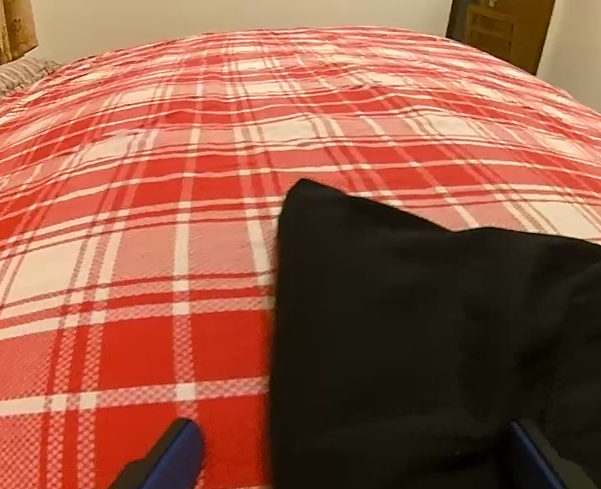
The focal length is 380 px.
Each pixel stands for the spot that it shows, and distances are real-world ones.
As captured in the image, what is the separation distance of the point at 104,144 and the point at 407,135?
279 millimetres

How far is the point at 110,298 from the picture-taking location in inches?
6.16

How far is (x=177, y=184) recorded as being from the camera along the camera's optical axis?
241mm

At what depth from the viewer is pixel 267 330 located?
146 mm

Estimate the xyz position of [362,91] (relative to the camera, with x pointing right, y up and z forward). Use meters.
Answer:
(0.070, 0.191, 0.430)

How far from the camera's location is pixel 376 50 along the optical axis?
73.9cm

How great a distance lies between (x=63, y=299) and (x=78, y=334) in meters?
0.03

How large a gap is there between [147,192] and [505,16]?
252.0cm

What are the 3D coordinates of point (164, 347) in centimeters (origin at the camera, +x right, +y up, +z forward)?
(-5.5, -3.8, 13.6)

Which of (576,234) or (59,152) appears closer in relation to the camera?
(576,234)

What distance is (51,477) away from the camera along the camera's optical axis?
89 mm

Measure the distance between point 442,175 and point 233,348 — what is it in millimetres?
200

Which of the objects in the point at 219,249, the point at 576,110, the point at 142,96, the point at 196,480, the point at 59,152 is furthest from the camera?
the point at 576,110

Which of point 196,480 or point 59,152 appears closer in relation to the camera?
point 196,480

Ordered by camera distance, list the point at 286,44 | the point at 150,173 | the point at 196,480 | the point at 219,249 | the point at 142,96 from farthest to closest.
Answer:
the point at 286,44, the point at 142,96, the point at 150,173, the point at 219,249, the point at 196,480

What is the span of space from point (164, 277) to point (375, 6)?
234.7 cm

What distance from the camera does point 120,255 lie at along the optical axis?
0.594ft

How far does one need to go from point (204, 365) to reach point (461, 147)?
0.28m

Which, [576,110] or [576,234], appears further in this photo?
[576,110]

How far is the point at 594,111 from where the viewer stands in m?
0.65

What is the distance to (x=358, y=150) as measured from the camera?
0.950 feet

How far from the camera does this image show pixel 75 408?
0.11m

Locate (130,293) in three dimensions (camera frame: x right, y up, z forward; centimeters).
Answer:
(-7.9, -1.9, 15.9)
